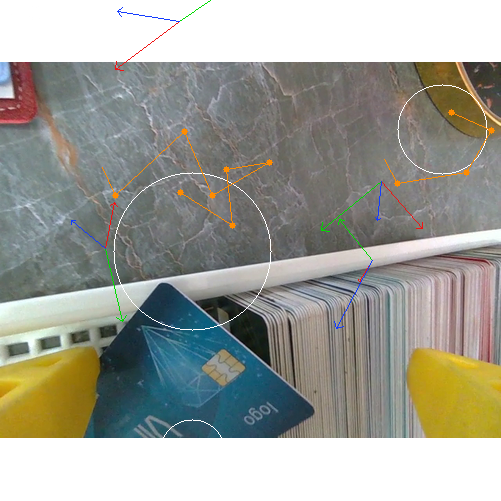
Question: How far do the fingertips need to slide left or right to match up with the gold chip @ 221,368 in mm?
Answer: left 9 mm

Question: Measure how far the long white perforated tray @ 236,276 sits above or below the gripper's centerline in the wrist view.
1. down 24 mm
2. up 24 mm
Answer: 2.

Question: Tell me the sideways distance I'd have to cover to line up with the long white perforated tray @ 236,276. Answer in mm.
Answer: left 6 mm

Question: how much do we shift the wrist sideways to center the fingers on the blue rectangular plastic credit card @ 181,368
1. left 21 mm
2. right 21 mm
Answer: 1.

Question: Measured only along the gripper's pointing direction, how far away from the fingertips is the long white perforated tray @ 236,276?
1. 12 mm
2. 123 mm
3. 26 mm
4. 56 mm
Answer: 1.

